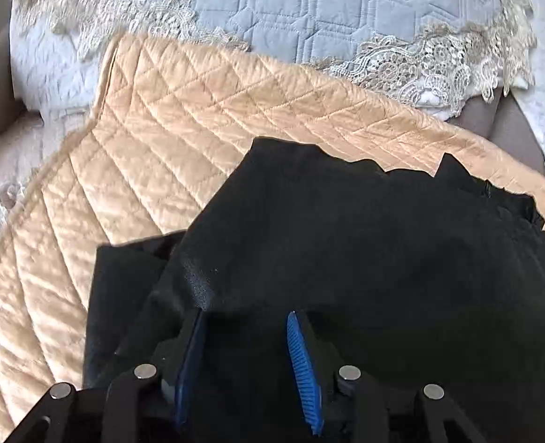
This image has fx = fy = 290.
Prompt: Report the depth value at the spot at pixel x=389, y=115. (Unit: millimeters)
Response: The depth is 274 mm.

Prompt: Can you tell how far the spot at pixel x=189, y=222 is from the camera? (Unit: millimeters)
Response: 165 mm from the camera.

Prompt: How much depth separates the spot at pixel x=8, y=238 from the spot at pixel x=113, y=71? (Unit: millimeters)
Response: Around 91 mm, I think.

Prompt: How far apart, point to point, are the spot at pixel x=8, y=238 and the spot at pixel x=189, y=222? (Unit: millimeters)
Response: They're about 117 mm apart.

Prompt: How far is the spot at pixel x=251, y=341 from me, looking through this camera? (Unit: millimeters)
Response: It's roughly 113 mm from the lens.

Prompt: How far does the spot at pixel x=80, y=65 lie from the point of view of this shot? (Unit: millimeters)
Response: It's about 241 mm away.

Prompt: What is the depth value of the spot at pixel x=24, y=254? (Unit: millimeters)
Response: It's about 115 mm away.

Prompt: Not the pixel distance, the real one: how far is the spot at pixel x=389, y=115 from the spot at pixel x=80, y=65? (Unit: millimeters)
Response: roughly 344 mm

